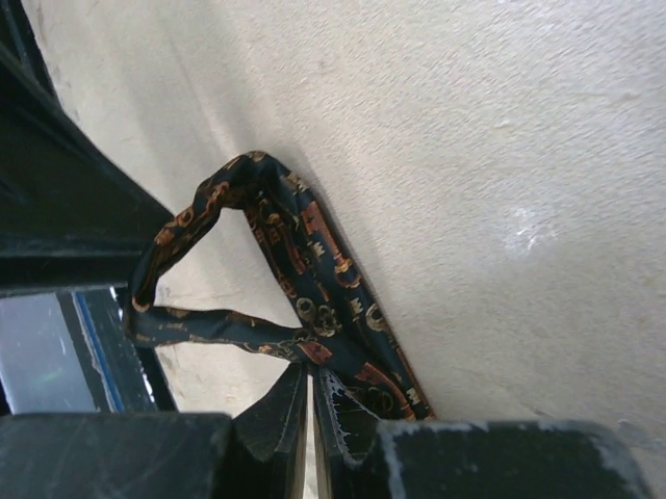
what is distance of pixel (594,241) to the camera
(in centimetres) ~10.1 centimetres.
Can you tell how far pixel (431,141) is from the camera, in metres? ~0.122 metres.
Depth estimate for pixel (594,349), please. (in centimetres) ~10.5 centimetres.
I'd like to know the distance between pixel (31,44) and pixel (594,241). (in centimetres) ~37.9 centimetres.
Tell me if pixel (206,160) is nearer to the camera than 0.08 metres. Nope.
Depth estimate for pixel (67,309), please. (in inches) ~14.1 inches.
